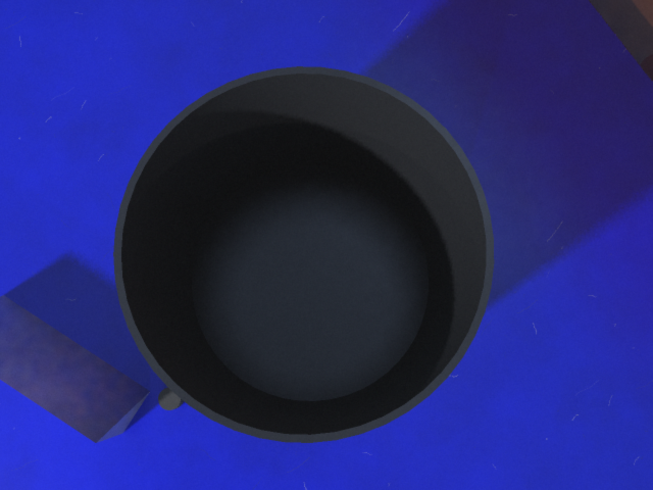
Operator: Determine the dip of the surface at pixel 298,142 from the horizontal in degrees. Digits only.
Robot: 87
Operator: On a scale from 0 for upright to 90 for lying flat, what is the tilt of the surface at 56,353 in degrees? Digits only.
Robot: 30
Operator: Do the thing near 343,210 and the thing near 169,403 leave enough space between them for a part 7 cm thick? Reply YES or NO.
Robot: NO
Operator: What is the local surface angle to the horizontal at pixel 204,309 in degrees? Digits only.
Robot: 0
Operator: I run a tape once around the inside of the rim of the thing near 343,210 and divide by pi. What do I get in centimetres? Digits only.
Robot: 20
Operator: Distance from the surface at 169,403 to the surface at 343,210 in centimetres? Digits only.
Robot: 20
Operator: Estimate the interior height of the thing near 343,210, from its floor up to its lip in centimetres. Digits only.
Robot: 16
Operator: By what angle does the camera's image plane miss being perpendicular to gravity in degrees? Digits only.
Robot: 9
